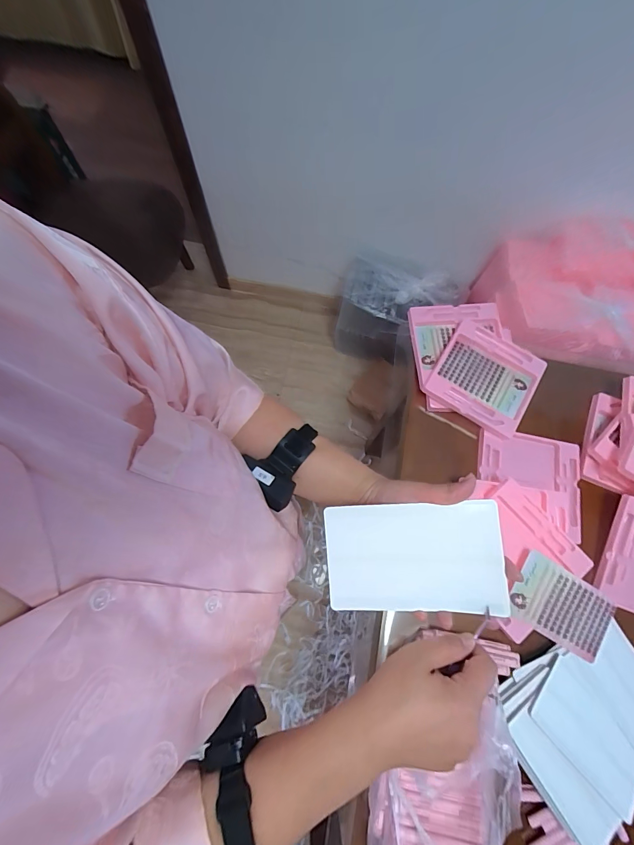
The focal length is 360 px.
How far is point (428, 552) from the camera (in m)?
0.357
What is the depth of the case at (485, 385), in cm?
71.6
